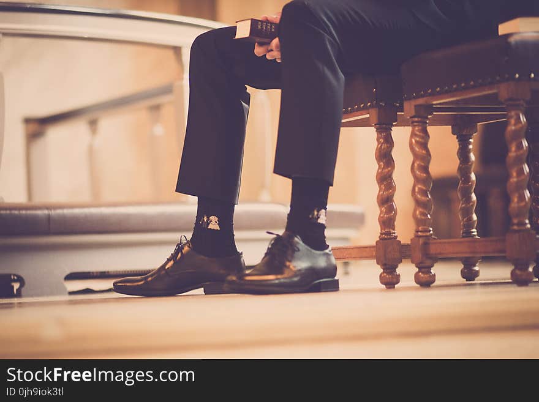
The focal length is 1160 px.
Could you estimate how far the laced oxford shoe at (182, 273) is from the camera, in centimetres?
That's 249.7cm.
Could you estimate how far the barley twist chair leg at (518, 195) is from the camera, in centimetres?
That's 250.1cm.
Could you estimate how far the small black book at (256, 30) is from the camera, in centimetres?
That's 247.6cm.
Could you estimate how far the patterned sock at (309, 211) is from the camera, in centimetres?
That's 237.3cm.
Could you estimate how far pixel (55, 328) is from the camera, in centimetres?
That's 197.1cm.
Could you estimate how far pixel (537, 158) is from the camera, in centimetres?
That's 286.0cm.
